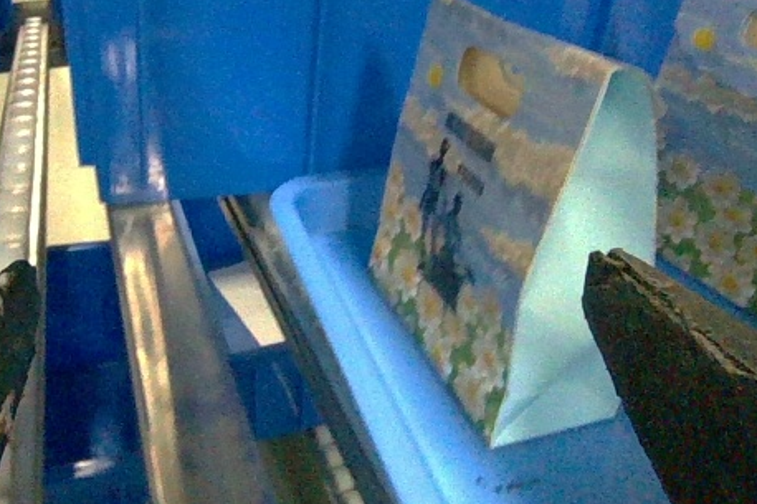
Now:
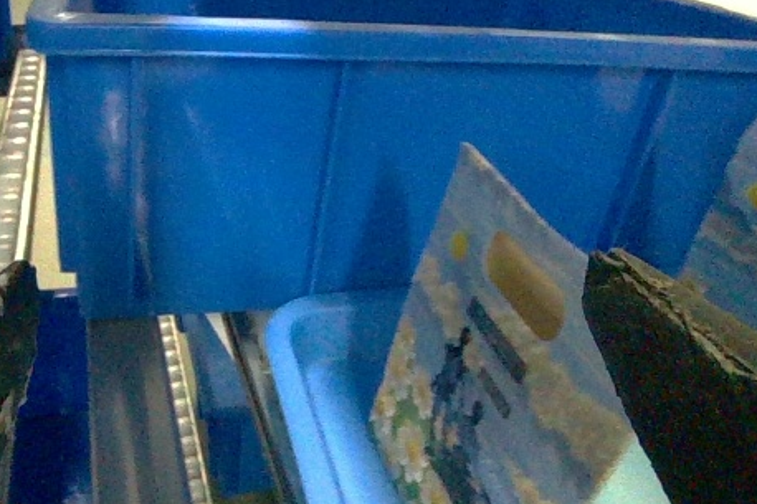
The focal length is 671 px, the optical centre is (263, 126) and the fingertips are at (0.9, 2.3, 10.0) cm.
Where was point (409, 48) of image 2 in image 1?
out of view
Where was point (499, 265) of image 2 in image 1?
[469, 74]
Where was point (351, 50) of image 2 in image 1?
out of view
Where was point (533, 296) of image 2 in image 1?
[496, 87]
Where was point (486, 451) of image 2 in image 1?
[467, 231]
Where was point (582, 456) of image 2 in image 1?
[541, 193]
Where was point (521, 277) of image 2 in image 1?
[486, 76]
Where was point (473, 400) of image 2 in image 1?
[453, 195]
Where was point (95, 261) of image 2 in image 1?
[112, 149]
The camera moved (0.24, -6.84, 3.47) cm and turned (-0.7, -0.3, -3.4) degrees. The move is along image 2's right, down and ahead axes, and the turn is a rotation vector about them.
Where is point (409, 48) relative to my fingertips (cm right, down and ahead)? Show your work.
In image 1: out of view, so can't triangulate
Depth ≈ 31.6 cm
Right of the camera = (x - centre x) × depth / focal length = (409 - 263) × 31.6 / 671 = 6.9 cm
Down from the camera = (y - centre y) × depth / focal length = (48 - 126) × 31.6 / 671 = -3.7 cm
From the fingertips = (right, down, depth) - fingertips = (6.9, -3.7, 31.6) - (0.9, 2.3, 10.0) = (6.0, -6.0, 21.6) cm
Between the fingers? no
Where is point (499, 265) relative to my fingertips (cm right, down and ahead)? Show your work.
In image 1: (469, 74)
Lens distortion: small
Without the rotation = (469, 74) rotated by (0.7, 0.3, 3.4) degrees = (476, 78)
Disparity in y = 78 - 265 = -187 px
Pixels from centre = 78 - 126 = -48 px
Depth = (focal length × move down - pixels from centre × move ahead) / disparity = (671 × (-6.84) - (-48) × 3.47) / (-187) = (-4589.64 - (-166.56)) / (-187) = -4423.08 / (-187) = 23.7 cm
Right of the camera = (x - centre x) × depth / focal length = (499 - 263) × 23.7 / 671 = 8.3 cm
Down from the camera = (y - centre y) × depth / focal length = (265 - 126) × 23.7 / 671 = 4.9 cm
From the fingertips = (right, down, depth) - fingertips = (8.3, 4.9, 23.7) - (0.9, 2.3, 10.0) = (7.4, 2.6, 13.7) cm
Between the fingers? no
